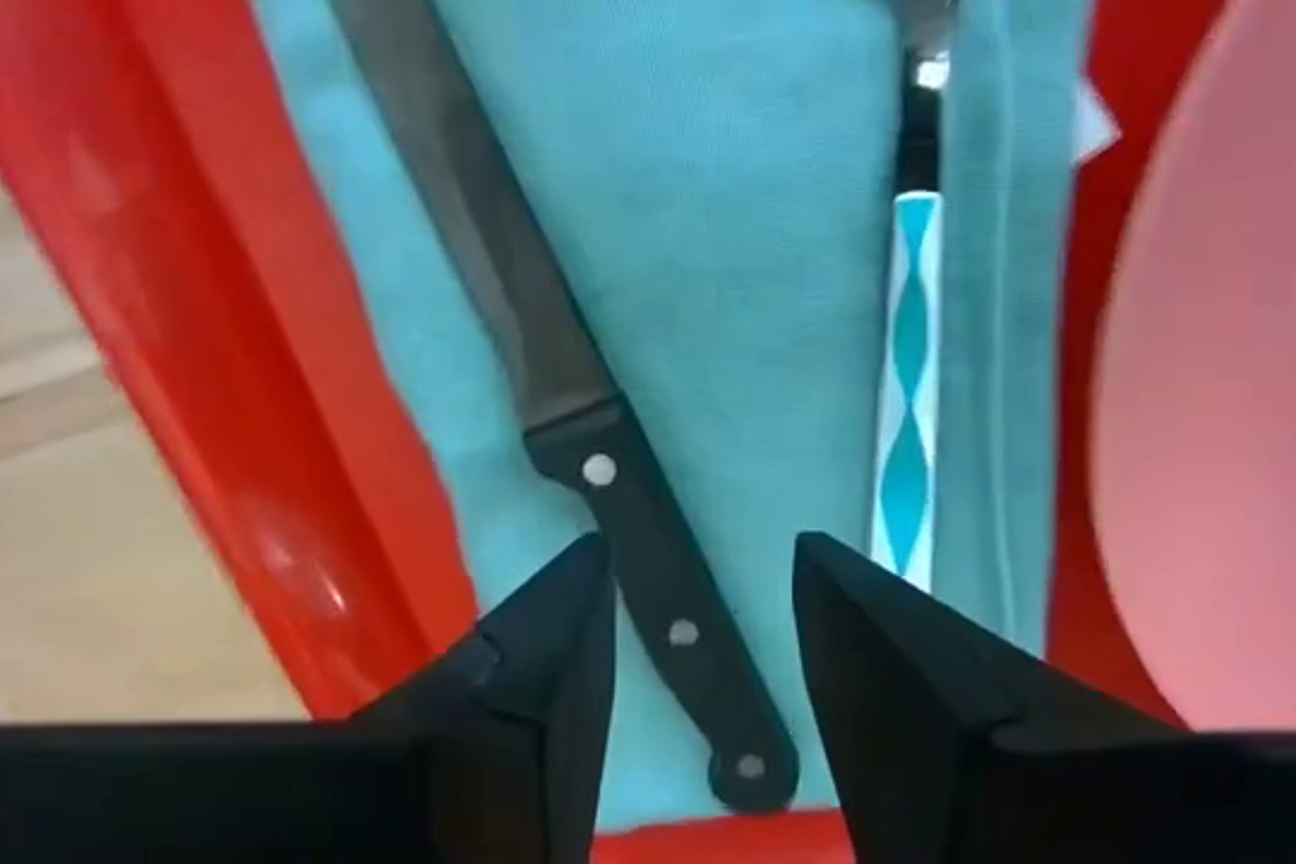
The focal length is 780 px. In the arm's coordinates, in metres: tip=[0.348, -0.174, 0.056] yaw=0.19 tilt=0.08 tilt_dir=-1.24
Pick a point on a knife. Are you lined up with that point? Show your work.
Knife: pixel (582, 433)
Where the gripper would land: (692, 421)
Gap right in the image ≈ -0.022 m
Gap up in the image ≈ 0.002 m
Image right, in the arm's axes = (cos(yaw), sin(yaw)) = (cos(0.19), sin(0.19)) = (0.982, 0.189)
Image up, in the arm's axes = (-sin(yaw), cos(yaw)) = (-0.189, 0.982)
Move = gap right · image right + gap up · image up = -0.022 · (0.982, 0.189) + 0.002 · (-0.189, 0.982) = (-0.022, -0.002) m
Target = tip + move = (0.348, -0.174) + (-0.022, -0.002) = (0.326, -0.176) m
Length of the move = √((-0.022)² + (-0.002)²) = 0.022 m
Lined up (within 0.02 m)? 0.022 ≥ 0.02, so no
